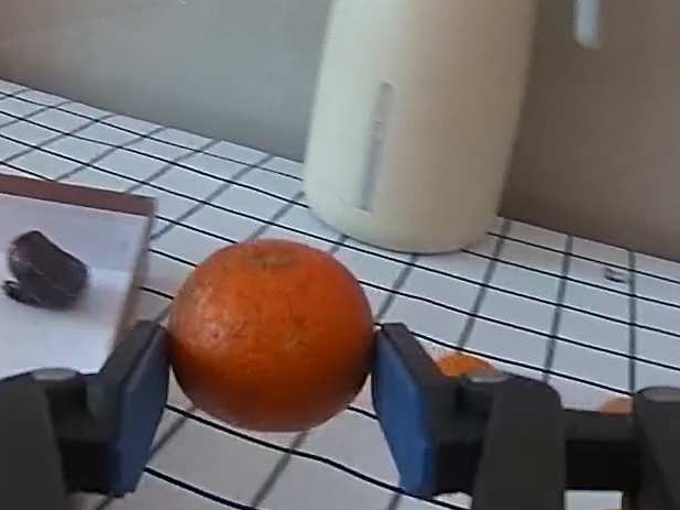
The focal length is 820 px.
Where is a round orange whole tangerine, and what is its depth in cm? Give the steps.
Position in the image: (271, 335)
Endpoints: (271, 238), (271, 431)
Size in the image = 431 − 238 = 193 px
True size ≈ 3.4 cm
Depth = focal length × true size ÷ size in the image = 820 × 3.4 ÷ 193 = 14.4 cm
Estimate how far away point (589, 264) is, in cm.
53.5
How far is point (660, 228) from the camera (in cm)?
57.5
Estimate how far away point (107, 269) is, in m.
0.43
